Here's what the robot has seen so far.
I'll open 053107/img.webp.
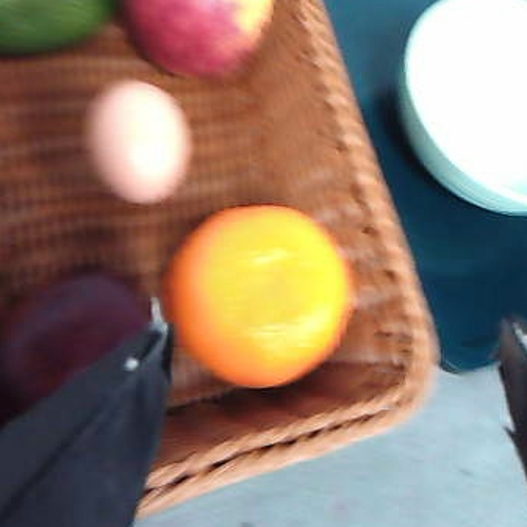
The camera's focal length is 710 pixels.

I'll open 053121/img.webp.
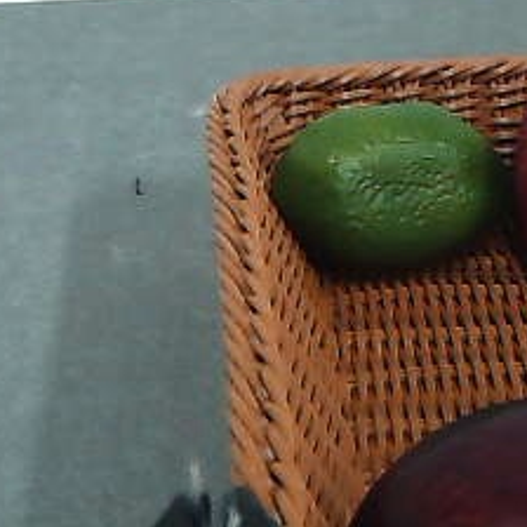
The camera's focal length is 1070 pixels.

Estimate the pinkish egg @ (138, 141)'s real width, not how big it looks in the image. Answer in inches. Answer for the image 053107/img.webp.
approx. 1.9in

